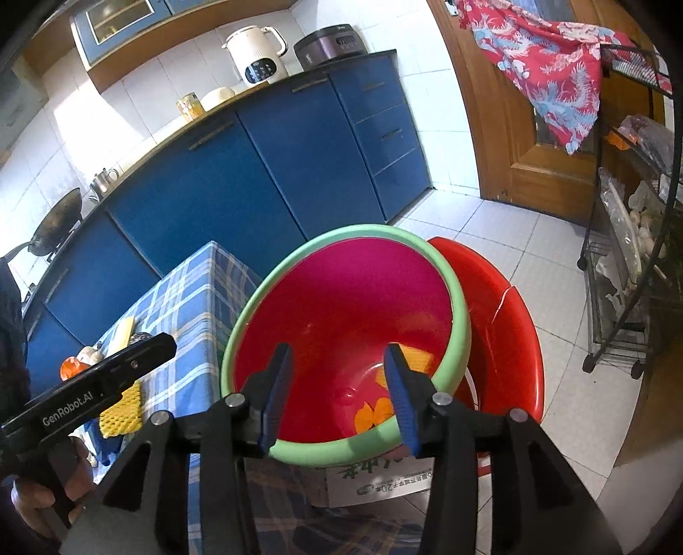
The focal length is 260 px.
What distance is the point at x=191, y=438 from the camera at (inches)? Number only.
2.4
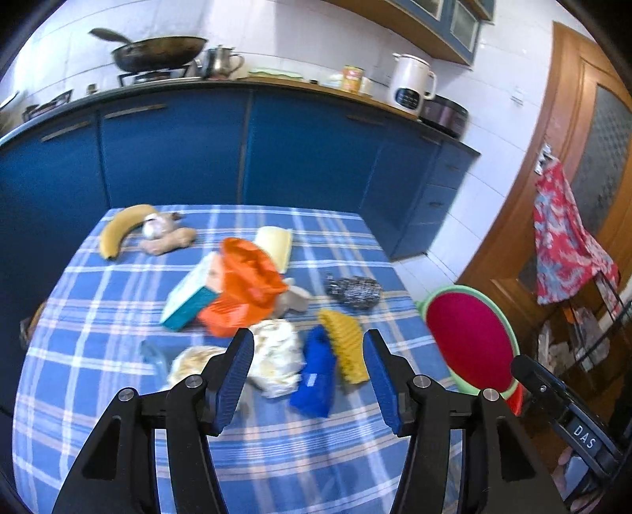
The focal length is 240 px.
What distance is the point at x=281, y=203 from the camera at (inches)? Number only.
29.3
